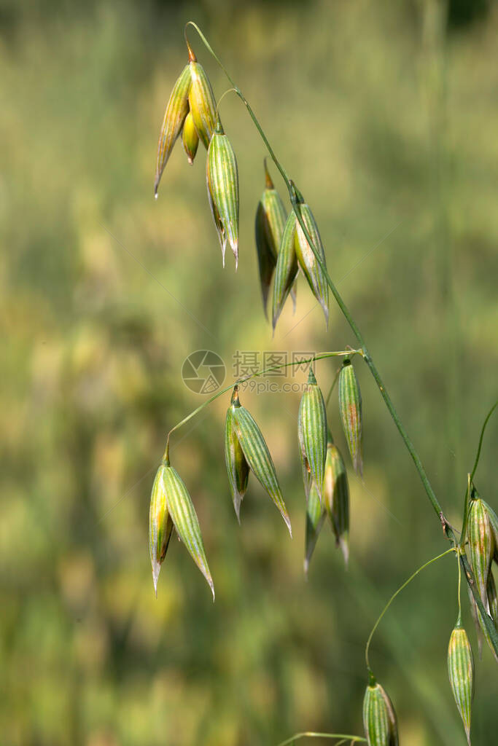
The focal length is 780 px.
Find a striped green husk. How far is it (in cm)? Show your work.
Pixel: (268, 234)
Endpoints: (265, 315), (267, 170)
Apparent size = √((267 - 265)² + (315 - 170)²) = 145 px
Physical size ≈ 2.8 cm
Distance from the camera = focal length · physical size / apparent size = 780 · 2.8 / 145 = 15.1 cm
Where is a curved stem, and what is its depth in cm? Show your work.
Pixel: (331, 285)
Endpoints: (192, 21), (439, 513)
Apparent size = √((439 - 192)² + (513 - 21)²) = 551 px
Physical size ≈ 8.3 cm
Distance from the camera = focal length · physical size / apparent size = 780 · 8.3 / 551 = 11.7 cm
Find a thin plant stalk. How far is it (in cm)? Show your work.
Pixel: (248, 378)
Endpoints: (165, 441), (360, 350)
Apparent size = √((360 - 165)² + (441 - 350)²) = 215 px
Physical size ≈ 3.3 cm
Distance from the camera = focal length · physical size / apparent size = 780 · 3.3 / 215 = 12.0 cm
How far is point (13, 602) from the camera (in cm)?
23.0
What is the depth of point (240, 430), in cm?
13.5
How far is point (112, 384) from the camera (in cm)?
22.7
